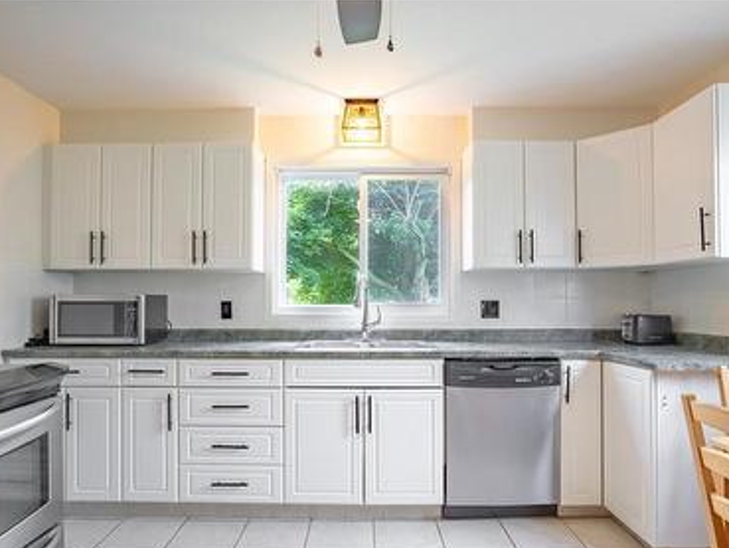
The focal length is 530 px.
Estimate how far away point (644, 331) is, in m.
2.973
